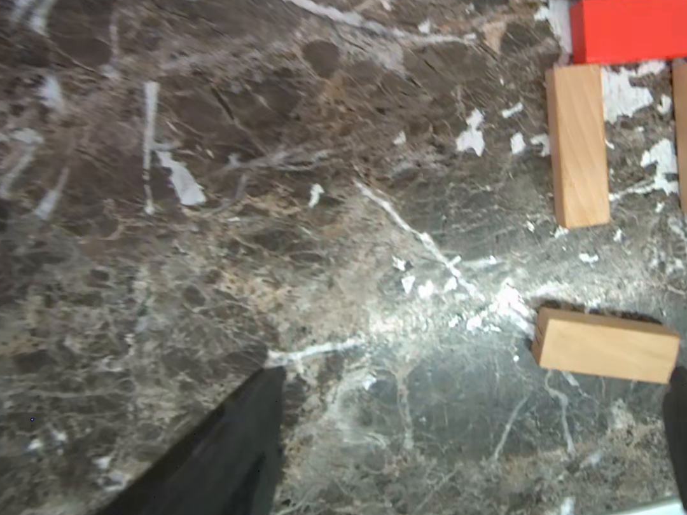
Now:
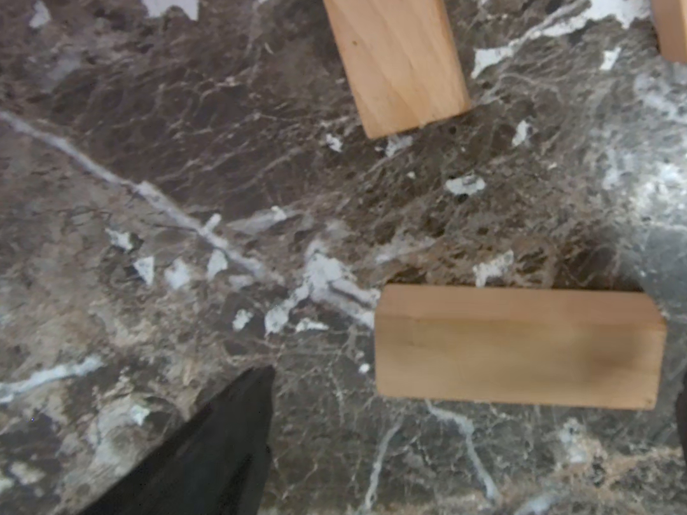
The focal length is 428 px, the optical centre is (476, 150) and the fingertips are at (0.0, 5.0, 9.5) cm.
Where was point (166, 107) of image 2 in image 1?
[451, 195]
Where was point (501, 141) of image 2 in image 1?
[608, 237]
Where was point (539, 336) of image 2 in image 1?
[626, 338]
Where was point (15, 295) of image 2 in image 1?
[318, 291]
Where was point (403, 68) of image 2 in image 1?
[588, 199]
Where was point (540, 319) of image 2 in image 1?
[627, 330]
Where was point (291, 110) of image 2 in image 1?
[514, 207]
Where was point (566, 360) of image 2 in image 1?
[635, 353]
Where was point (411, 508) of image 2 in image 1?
[521, 459]
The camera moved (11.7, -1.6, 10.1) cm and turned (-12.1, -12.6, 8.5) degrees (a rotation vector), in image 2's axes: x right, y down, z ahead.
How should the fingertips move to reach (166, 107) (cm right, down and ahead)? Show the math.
Match in image 1: (451, 195)
Lens distortion: small
Without the rotation = (451, 195) rotated by (12.1, 12.6, -8.5) degrees = (546, 100)
Shift in x = 546 - 166 = 380 px
Pixels from centre = 546 - 476 = 70 px
Depth = (focal length × move right - pixels from centre × move ahead) / shift = (428 × 11.7 - 70 × 10.1) / 380 = (5007.6 - 707) / 380 = 4300.6 / 380 = 11.3 cm
Right of the camera = (x - centre x) × depth / focal length = (166 - 476) × 11.3 / 428 = -8.2 cm
Down from the camera = (y - centre y) × depth / focal length = (107 - 150) × 11.3 / 428 = -1.1 cm
Offset = (right, down, depth) - fingertips = (-8.2, -1.1, 11.3) - (0.0, 5.0, 9.5) = (-8.2, -6.1, 1.8) cm
Is that point where the fingertips would close? no
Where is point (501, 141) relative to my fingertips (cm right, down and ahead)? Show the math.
Match in image 1: (608, 237)
Lens distortion: small
Without the rotation = (608, 237) rotated by (12.1, 12.6, -8.5) degrees = (723, 120)
Shift in x = 723 - 501 = 222 px
Pixels from centre = 723 - 476 = 247 px
Depth = (focal length × move right - pixels from centre × move ahead) / shift = (428 × 11.7 - 247 × 10.1) / 222 = (5007.6 - 2494.7) / 222 = 2512.9 / 222 = 11.3 cm
Right of the camera = (x - centre x) × depth / focal length = (501 - 476) × 11.3 / 428 = 0.7 cm
Down from the camera = (y - centre y) × depth / focal length = (141 - 150) × 11.3 / 428 = -0.2 cm
Offset = (right, down, depth) - fingertips = (0.7, -0.2, 11.3) - (0.0, 5.0, 9.5) = (0.7, -5.2, 1.8) cm
Is that point where the fingertips would close? no
